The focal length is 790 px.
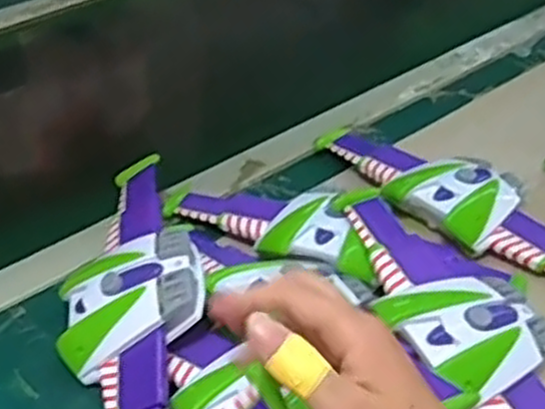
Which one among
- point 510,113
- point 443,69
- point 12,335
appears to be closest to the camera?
point 12,335

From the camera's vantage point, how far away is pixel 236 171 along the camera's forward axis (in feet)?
2.390

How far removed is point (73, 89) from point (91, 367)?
1.146 m

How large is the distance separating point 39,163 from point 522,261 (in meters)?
1.246

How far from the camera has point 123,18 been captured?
4.841ft

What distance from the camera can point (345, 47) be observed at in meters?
1.490

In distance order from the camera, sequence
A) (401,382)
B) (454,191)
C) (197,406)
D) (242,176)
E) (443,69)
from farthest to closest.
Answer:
(443,69) → (242,176) → (454,191) → (197,406) → (401,382)

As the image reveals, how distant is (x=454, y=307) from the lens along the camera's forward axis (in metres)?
0.529

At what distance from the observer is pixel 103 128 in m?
1.644

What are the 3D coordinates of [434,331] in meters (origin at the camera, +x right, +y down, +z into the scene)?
(0.104, 0.083, 0.516)

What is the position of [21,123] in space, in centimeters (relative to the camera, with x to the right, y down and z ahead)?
(-51.6, -16.6, 159.9)

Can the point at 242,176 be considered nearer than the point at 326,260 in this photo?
No

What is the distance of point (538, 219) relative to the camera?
67.8 cm

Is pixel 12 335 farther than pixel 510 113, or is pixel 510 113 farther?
pixel 510 113

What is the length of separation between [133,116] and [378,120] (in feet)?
2.992

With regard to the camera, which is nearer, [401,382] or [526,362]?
[401,382]

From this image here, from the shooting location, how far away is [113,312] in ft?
1.709

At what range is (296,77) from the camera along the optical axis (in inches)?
59.57

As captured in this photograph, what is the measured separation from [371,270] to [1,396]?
0.907 feet

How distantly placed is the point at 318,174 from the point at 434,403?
427 mm

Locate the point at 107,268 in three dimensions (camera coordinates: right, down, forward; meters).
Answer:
(-0.116, 0.045, 0.545)

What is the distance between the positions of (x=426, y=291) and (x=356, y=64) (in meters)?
0.999

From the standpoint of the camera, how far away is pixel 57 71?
1.543 m
